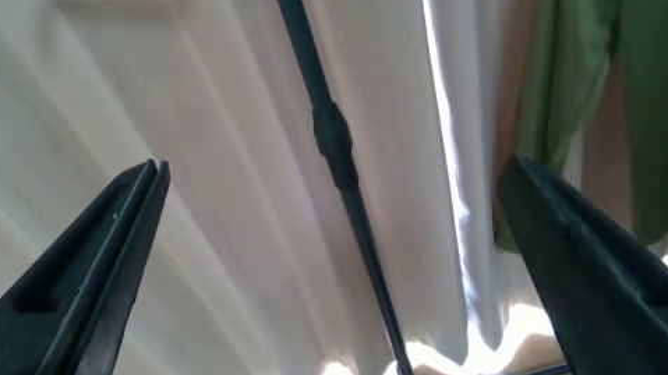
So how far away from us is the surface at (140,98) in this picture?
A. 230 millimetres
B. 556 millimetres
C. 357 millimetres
B
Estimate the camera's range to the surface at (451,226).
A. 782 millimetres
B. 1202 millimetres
A
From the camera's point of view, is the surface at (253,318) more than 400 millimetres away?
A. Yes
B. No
A
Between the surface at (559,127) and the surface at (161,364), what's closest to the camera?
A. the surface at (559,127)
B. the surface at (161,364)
A
